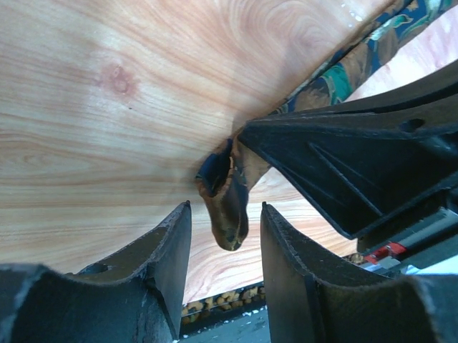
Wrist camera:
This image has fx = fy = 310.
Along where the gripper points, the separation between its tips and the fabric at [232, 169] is 2.0 centimeters.
